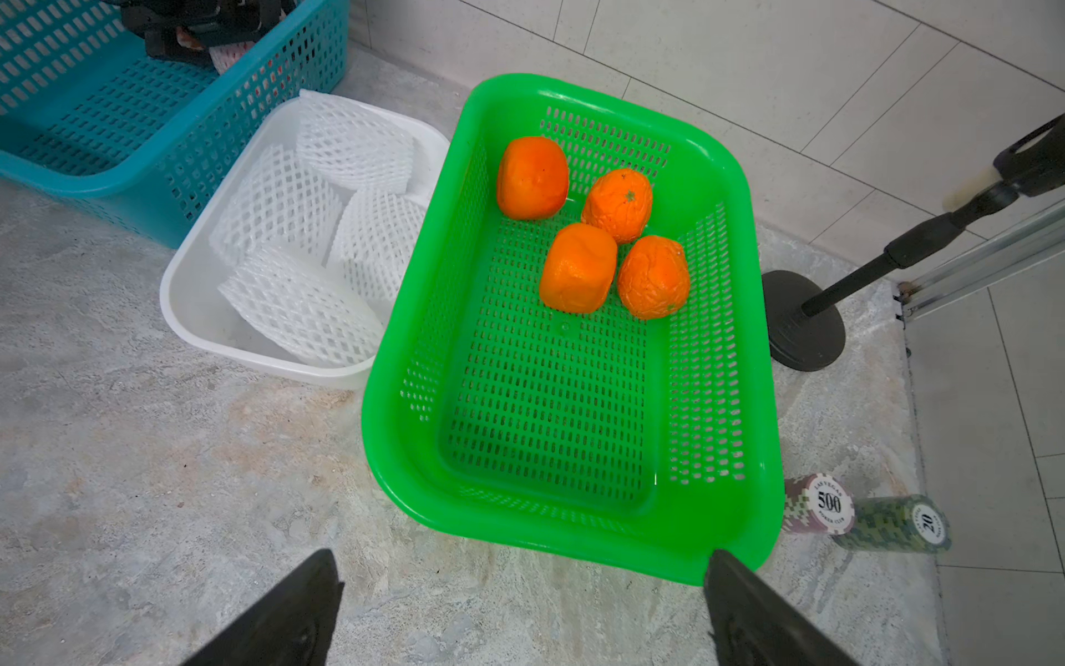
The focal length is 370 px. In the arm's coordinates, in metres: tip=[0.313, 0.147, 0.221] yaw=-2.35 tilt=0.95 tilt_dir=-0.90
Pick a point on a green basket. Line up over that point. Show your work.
Green basket: at (574, 435)
Where the gripper would land: (470, 561)
Offset right in the picture: about 0.084 m
Offset up in the picture: about 0.091 m
Picture right, in the arm's axes = (cos(yaw), sin(yaw)) = (cos(-2.35), sin(-2.35)) = (-0.703, -0.711)
Picture up, in the arm's axes = (-sin(yaw), cos(yaw)) = (0.711, -0.703)
Move = offset right * picture right + offset up * picture up = 0.084 * (-0.703, -0.711) + 0.091 * (0.711, -0.703) = (0.006, -0.124) m
Target = tip + move = (0.313, 0.147) + (0.006, -0.124) = (0.319, 0.023) m
Distance to move = sqrt(0.006^2 + (-0.124)^2) = 0.124 m
Already lined up (within 0.02 m)? 0.124 >= 0.02, so no
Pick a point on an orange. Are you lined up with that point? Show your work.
Orange: at (582, 255)
Where the gripper would land: (470, 561)
Offset right in the picture: about 0.079 m
Offset up in the picture: about 0.222 m
Picture right, in the arm's axes = (cos(yaw), sin(yaw)) = (cos(-2.35), sin(-2.35)) = (-0.703, -0.711)
Picture up, in the arm's axes = (-sin(yaw), cos(yaw)) = (0.711, -0.703)
Move = offset right * picture right + offset up * picture up = 0.079 * (-0.703, -0.711) + 0.222 * (0.711, -0.703) = (0.102, -0.212) m
Target = tip + move = (0.313, 0.147) + (0.102, -0.212) = (0.415, -0.065) m
Distance to move = sqrt(0.102^2 + (-0.212)^2) = 0.235 m
Lined up (within 0.02 m)? 0.235 >= 0.02, so no
